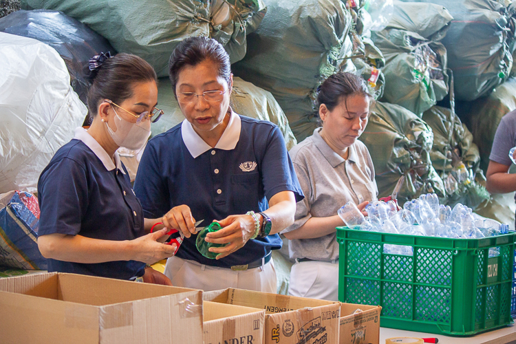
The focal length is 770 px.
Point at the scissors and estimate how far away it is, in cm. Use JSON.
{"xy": [175, 235], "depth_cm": 261.9}
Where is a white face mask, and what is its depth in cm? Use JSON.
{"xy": [130, 133], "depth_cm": 259.6}
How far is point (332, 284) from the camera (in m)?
3.19
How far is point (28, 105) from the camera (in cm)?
310.2
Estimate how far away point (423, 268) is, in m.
2.71
